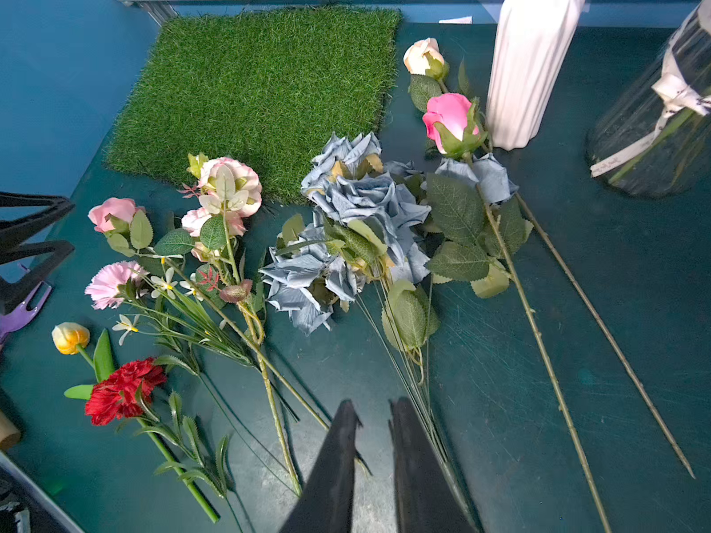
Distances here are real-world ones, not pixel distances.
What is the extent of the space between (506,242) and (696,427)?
0.655 feet

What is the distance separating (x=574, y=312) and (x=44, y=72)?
0.824 meters

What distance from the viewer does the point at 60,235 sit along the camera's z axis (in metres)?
0.521

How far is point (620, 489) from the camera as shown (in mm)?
238

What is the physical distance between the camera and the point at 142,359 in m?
0.406

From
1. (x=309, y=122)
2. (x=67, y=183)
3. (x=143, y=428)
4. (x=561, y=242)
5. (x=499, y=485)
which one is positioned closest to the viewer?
(x=499, y=485)

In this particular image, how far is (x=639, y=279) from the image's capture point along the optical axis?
27.1cm

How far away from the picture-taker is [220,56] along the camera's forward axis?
51.9cm

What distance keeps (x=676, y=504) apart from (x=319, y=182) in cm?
38.2

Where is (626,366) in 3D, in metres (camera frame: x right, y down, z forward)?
(0.238, 0.081, 0.256)

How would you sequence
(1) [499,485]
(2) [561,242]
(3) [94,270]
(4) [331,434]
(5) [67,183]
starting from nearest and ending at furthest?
(4) [331,434], (1) [499,485], (2) [561,242], (3) [94,270], (5) [67,183]

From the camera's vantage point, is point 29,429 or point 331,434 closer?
point 331,434

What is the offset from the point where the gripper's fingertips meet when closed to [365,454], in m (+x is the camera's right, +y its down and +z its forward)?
(0.006, 0.123, 0.201)

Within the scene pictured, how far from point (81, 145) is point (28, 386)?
0.385 meters

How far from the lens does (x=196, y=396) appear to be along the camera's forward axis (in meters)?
0.368

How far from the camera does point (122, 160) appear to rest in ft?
1.699

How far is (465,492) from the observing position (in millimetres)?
267

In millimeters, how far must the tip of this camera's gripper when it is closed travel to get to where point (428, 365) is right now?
222

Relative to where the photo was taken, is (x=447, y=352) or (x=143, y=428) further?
(x=143, y=428)

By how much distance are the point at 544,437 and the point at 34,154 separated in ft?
2.656

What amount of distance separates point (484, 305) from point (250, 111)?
42.5 centimetres

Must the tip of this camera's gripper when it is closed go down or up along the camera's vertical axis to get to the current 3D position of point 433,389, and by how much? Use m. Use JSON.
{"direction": "down", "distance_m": 0.066}

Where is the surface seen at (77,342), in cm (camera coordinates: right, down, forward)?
(-37.9, 9.6, 42.8)

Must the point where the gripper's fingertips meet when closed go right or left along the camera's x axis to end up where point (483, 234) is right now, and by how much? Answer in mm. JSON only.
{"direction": "right", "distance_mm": 115}

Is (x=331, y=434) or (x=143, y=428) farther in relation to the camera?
(x=143, y=428)

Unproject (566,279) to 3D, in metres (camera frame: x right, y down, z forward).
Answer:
(0.210, 0.011, 0.288)

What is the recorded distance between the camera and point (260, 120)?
452mm
